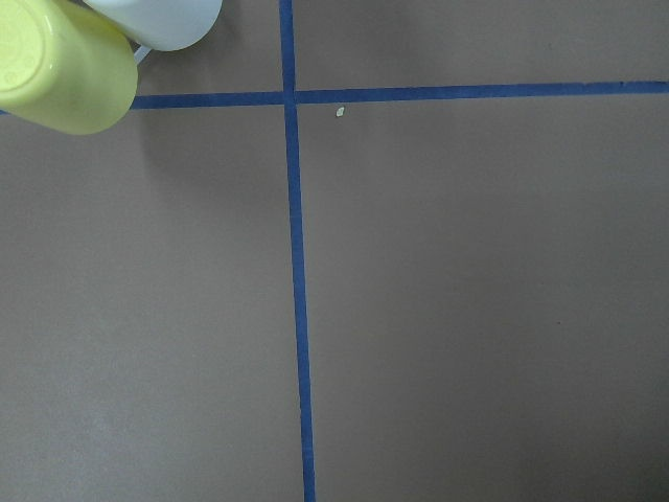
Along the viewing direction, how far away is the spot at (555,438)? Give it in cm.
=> Around 43.6 centimetres.
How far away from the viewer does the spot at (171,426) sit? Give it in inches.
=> Around 16.6 inches.
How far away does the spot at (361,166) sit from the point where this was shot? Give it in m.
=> Around 0.388 metres.
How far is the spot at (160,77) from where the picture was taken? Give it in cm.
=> Around 37.1 centimetres.
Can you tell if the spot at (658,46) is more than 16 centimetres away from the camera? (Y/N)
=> Y.
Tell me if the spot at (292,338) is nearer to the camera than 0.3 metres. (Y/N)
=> N.
